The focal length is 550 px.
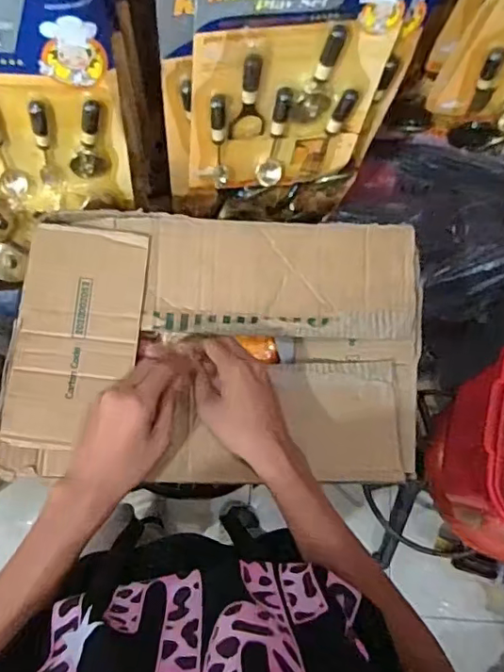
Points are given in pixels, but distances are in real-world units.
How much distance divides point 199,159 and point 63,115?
0.559 ft

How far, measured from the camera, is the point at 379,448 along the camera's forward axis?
2.018ft

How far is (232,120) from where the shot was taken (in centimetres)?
64.9

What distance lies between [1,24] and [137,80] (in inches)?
7.62

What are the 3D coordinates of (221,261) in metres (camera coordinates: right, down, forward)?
(-0.042, -0.085, 0.665)

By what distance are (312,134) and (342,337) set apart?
25.5cm

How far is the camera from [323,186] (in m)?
0.859

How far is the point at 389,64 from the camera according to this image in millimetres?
654

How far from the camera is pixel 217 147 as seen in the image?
0.684 m

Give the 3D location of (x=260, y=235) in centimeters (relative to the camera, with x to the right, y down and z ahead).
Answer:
(0.4, -11.8, 68.3)

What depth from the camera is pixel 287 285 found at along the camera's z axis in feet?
2.213

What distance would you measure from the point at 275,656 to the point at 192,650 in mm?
63

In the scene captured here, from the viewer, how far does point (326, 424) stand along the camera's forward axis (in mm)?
625

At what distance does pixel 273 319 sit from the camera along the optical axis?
0.666 m

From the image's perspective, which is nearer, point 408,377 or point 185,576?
point 185,576

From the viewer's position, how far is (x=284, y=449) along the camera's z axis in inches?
20.42

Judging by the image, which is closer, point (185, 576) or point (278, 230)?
point (185, 576)

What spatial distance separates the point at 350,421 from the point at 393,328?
125 mm

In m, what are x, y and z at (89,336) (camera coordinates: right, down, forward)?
(-0.195, 0.004, 0.628)

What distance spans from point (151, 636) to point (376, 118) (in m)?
0.658
